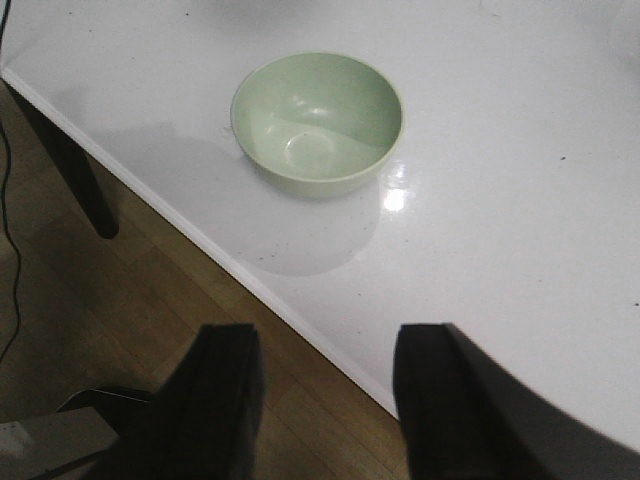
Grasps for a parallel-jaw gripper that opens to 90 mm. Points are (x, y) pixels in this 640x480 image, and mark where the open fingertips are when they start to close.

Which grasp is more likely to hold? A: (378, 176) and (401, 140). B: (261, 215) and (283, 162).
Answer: B

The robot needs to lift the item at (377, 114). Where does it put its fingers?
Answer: [[356, 141], [427, 149]]

